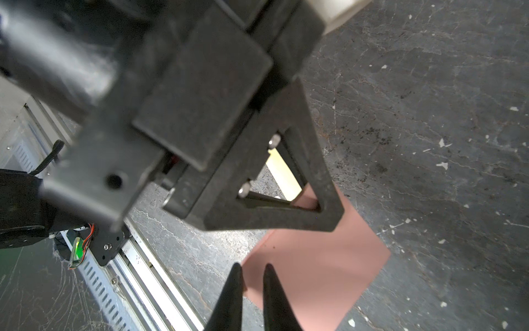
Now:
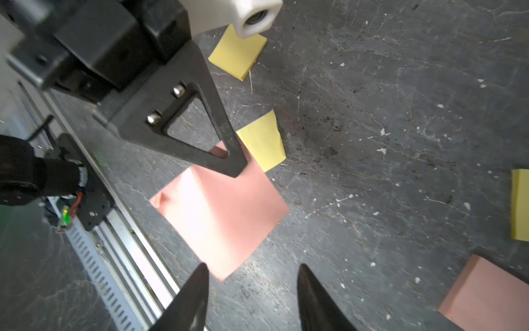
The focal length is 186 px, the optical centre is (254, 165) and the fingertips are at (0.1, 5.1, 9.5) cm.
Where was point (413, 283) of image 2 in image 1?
[499, 328]
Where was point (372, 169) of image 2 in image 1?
[432, 188]
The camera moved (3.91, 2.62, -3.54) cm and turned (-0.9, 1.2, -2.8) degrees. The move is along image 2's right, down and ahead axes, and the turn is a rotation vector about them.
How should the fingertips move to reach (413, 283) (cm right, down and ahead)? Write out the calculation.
Same point in image 1: (499, 328)
Lens distortion: small
Corrected for the turn = (499, 328) rotated by (0.9, -1.2, 2.8) degrees = (478, 330)
Disparity in x = 478 − 413 = 65 px
Pixels from centre = 478 − 254 = 224 px
Depth = (focal length × move right − pixels from centre × move ahead) / disparity = (186 × 3.91 − 224 × (-3.54)) / 65 = (727.26 − (-792.96)) / 65 = 1520.22 / 65 = 23.4 cm
Right of the camera ≈ 20.0 cm
Down from the camera ≈ 13.8 cm
From the fingertips = (right, down, depth) − fingertips = (20.0, 13.8, 23.4) − (0.1, 5.1, 9.5) = (19.9, 8.7, 13.9) cm
Between the fingers? no
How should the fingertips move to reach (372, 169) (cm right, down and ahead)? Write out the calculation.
Same point in image 1: (432, 188)
Lens distortion: small
Corrected for the turn = (432, 188) rotated by (0.9, -1.2, 2.8) degrees = (423, 193)
Disparity in x = 423 − 372 = 51 px
Pixels from centre = 423 − 254 = 169 px
Depth = (focal length × move right − pixels from centre × move ahead) / disparity = (186 × 3.91 − 169 × (-3.54)) / 51 = (727.26 − (-598.26)) / 51 = 1325.52 / 51 = 26.0 cm
Right of the camera ≈ 16.5 cm
Down from the camera ≈ 0.4 cm
From the fingertips = (right, down, depth) − fingertips = (16.5, 0.4, 26.0) − (0.1, 5.1, 9.5) = (16.4, -4.7, 16.5) cm
Between the fingers? no
